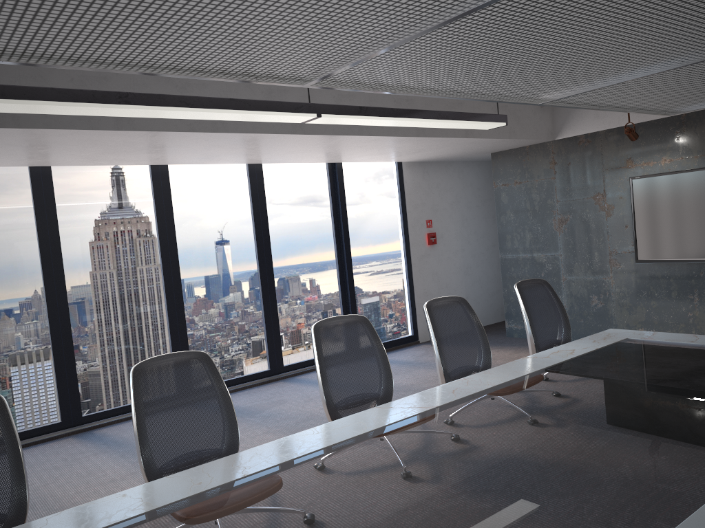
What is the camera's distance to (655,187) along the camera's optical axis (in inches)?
256

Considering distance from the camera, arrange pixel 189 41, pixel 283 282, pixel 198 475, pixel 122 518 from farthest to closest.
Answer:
pixel 283 282 > pixel 198 475 > pixel 122 518 > pixel 189 41

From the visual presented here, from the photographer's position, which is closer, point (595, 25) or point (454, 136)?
point (595, 25)

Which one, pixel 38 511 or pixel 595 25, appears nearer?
pixel 595 25

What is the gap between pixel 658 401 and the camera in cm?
282

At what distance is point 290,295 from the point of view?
7447 mm

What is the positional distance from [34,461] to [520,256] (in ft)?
19.7

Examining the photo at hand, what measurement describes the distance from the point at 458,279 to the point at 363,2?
7.64 meters

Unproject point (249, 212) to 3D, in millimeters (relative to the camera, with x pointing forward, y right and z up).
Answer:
(7129, -1202, 599)

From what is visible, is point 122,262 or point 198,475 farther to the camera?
point 122,262

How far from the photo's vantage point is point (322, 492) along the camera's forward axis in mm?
2191

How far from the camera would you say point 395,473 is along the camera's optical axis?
2299mm

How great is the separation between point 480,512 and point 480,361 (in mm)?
2190

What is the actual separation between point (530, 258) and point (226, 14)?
687 centimetres

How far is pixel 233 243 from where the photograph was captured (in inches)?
275

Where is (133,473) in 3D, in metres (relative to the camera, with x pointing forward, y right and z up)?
(4.65, -1.66, -1.60)

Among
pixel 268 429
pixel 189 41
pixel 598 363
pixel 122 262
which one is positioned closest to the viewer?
pixel 189 41

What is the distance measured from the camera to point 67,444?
5.54 metres

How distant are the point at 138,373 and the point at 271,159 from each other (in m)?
4.27

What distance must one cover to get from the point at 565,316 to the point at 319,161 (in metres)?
3.74

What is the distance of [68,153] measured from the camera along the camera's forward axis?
16.6ft

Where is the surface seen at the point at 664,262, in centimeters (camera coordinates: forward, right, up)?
(652, 333, 1)

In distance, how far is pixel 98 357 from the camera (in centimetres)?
607
